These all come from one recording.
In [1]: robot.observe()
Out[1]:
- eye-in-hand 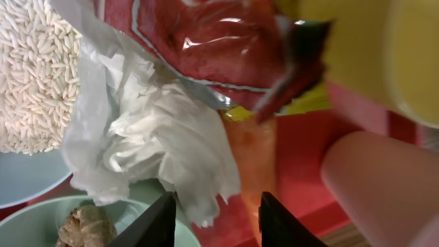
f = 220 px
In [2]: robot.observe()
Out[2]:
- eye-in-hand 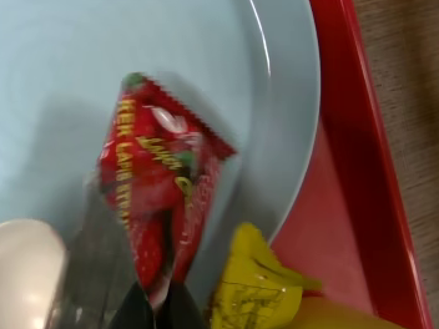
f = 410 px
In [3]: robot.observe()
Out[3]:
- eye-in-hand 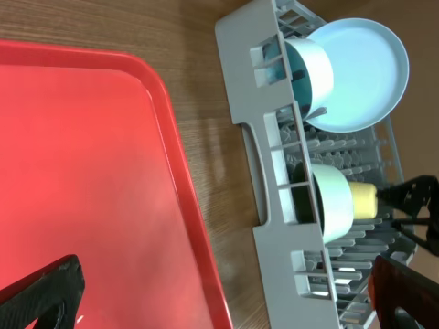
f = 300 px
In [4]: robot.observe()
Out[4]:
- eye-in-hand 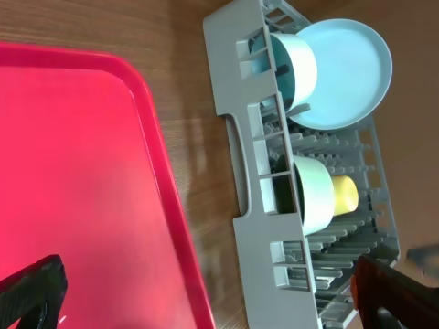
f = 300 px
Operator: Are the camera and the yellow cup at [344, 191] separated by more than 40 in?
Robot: no
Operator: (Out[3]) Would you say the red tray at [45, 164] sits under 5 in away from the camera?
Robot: no
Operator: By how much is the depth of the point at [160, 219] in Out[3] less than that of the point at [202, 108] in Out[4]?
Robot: 4.1 in
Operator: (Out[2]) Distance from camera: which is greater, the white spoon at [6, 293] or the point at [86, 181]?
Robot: the point at [86, 181]
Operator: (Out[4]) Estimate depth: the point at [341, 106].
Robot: about 18.8 in
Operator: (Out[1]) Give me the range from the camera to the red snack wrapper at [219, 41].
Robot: about 2.4 in
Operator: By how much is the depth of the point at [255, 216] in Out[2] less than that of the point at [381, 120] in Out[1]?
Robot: 1.0 in
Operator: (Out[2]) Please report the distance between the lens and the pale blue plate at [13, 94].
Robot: about 5.2 in
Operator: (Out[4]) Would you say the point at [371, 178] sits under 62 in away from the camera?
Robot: yes
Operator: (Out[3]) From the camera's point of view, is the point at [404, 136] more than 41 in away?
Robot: no
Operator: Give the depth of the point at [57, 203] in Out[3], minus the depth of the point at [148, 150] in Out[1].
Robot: 5.7 in
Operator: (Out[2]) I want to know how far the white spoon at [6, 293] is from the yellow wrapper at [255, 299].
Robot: about 2.9 in
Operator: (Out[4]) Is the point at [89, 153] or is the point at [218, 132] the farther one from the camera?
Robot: the point at [218, 132]
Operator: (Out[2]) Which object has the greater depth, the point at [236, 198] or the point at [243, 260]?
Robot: the point at [236, 198]
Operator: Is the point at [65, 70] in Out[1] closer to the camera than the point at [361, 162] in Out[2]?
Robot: yes
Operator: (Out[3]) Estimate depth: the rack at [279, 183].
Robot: about 15.4 in
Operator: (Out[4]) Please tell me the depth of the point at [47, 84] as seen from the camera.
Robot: about 10.4 in
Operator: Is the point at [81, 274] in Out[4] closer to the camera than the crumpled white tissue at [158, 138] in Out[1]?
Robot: no
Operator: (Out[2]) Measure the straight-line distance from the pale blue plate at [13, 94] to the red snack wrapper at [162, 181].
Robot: about 2.5 in
